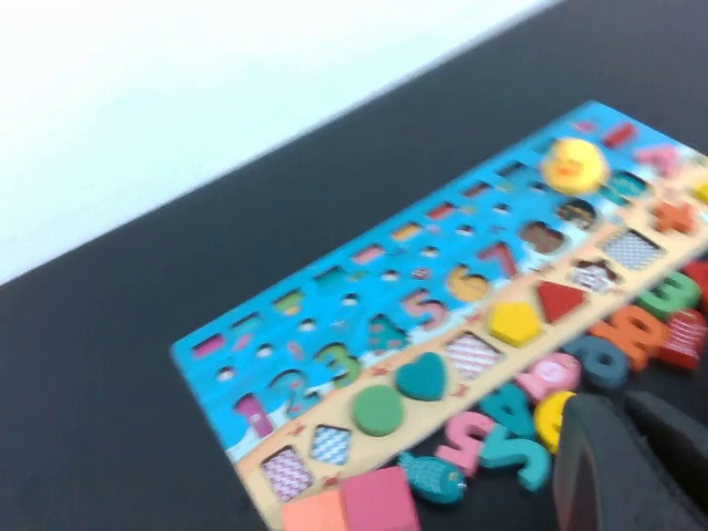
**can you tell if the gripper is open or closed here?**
Not for certain, only a dark part of it shows at the lower right edge.

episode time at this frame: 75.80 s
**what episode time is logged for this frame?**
The logged episode time is 75.80 s.

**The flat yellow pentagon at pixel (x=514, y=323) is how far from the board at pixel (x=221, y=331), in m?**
approximately 0.223 m

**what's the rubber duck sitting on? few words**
the blue part of the puzzle board

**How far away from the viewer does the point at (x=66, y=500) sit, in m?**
approximately 0.445 m

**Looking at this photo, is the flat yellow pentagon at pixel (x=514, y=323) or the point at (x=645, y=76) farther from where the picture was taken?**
the point at (x=645, y=76)

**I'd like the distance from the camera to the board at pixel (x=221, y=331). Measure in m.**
approximately 0.526 m

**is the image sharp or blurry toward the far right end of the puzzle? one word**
Blurry

